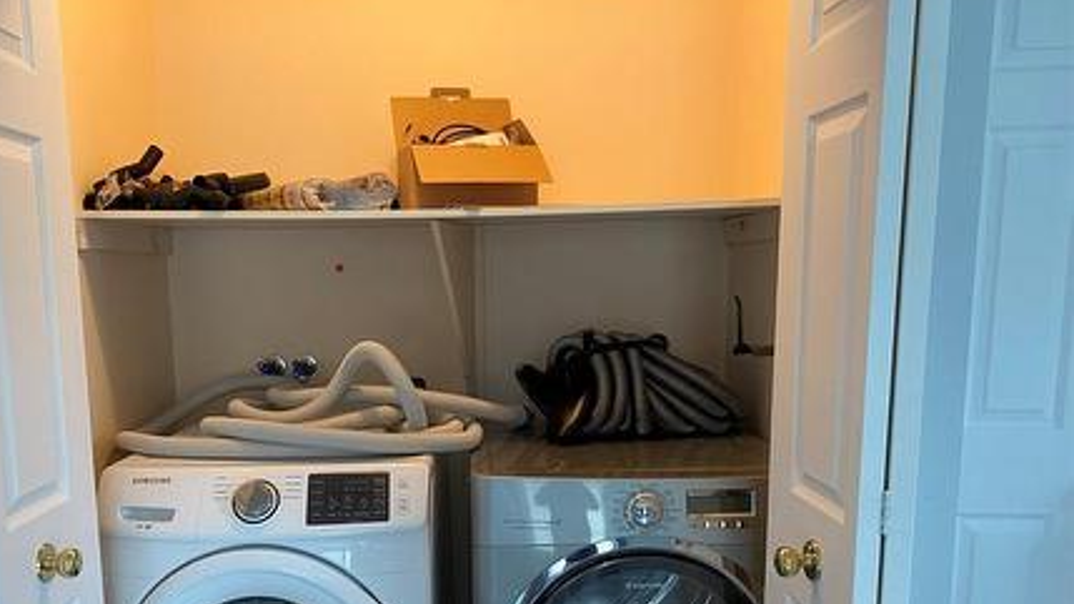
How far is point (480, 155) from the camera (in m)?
2.188
